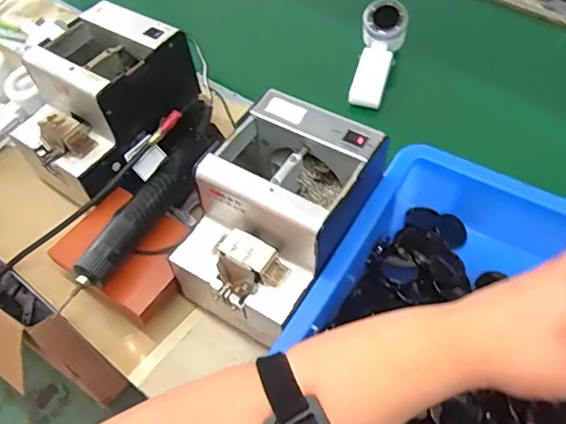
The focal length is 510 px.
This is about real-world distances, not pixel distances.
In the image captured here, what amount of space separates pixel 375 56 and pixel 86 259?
1.541 ft

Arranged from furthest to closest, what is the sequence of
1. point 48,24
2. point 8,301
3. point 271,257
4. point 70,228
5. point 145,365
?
point 8,301 > point 48,24 > point 70,228 > point 145,365 > point 271,257

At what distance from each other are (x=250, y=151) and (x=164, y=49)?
0.149 metres

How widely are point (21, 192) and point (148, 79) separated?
8.81 inches

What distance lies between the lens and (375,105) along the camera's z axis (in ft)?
2.244

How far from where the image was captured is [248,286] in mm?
435

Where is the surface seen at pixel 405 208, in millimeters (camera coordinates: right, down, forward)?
(131, -3, 548)

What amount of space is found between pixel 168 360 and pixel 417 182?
30.6cm

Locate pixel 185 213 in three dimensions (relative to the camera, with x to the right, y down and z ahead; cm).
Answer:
(-11.0, 0.2, 58.5)

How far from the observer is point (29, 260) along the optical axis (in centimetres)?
55.3

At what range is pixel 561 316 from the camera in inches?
11.72

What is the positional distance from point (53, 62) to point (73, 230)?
175mm

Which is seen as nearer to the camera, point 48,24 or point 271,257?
point 271,257

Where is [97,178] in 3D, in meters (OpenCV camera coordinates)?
(-0.193, -0.035, 0.535)

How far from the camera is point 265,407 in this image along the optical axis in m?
0.314

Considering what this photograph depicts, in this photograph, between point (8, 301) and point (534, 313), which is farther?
point (8, 301)

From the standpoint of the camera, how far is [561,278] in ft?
1.037

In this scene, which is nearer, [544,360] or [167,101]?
[544,360]

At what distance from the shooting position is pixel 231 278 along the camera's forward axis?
1.467 feet

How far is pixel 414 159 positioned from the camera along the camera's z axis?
51.3cm

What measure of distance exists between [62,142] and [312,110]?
0.866 feet

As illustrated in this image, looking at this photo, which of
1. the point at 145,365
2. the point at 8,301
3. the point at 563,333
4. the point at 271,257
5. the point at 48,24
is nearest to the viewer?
the point at 563,333

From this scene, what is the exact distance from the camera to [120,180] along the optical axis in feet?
1.831
